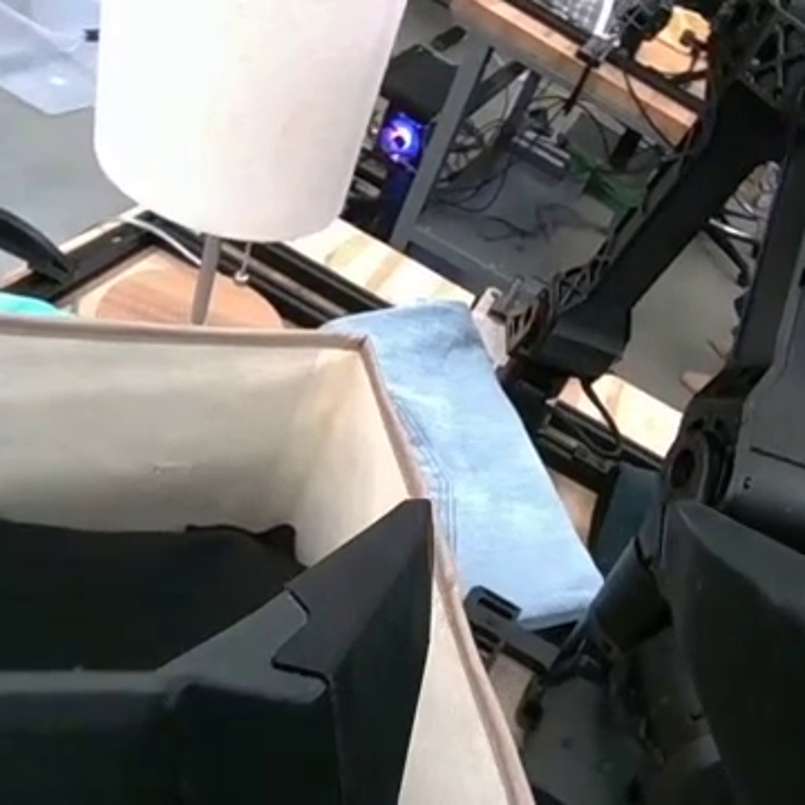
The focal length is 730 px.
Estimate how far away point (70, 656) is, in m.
0.33
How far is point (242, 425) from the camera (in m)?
0.36
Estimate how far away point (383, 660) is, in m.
0.07
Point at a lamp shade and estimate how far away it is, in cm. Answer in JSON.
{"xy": [238, 79], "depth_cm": 38.2}
